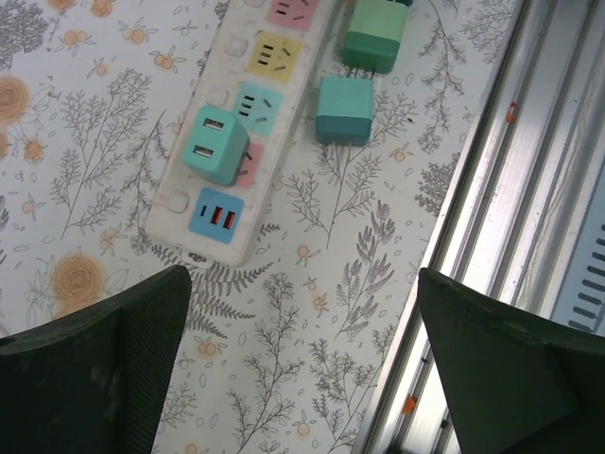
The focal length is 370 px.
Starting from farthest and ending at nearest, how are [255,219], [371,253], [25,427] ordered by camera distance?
[371,253] → [255,219] → [25,427]

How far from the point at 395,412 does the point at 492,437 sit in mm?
212

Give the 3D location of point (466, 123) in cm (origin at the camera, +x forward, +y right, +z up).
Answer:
(29.2, 13.3, 8.3)

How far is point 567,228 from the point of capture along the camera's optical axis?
0.28 metres

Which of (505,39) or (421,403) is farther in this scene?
(505,39)

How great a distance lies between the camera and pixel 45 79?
0.32m

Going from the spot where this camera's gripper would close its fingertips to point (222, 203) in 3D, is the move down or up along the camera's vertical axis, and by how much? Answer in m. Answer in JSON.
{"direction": "up", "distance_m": 0.036}

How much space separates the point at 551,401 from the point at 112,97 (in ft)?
1.16

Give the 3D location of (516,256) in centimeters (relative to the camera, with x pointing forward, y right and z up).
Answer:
(28.2, 16.7, -2.2)

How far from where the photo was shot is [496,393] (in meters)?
0.09

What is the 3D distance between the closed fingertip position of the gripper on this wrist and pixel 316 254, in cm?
14.3

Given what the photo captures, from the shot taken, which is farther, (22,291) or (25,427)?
(22,291)

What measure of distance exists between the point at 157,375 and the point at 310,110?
23.9 centimetres

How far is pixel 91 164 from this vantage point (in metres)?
0.31

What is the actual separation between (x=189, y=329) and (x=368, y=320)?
141 millimetres

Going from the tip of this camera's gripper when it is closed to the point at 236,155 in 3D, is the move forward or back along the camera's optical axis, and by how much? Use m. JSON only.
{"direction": "forward", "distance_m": 0.098}

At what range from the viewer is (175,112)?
0.31 m

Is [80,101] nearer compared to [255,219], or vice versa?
[255,219]

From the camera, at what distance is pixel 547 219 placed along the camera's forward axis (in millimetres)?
282

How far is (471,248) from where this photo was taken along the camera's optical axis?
0.28 metres

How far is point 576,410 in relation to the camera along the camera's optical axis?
0.06 m

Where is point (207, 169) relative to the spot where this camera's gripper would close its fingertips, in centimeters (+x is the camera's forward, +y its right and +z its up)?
(7.6, -5.7, 5.4)

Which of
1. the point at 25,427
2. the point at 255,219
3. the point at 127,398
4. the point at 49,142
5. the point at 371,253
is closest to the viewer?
the point at 25,427

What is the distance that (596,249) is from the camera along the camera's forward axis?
0.909 feet

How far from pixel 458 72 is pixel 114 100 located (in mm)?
287

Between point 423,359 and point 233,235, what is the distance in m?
0.17

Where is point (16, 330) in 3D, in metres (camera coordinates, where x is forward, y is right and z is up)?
(0.303, -0.234, -0.085)
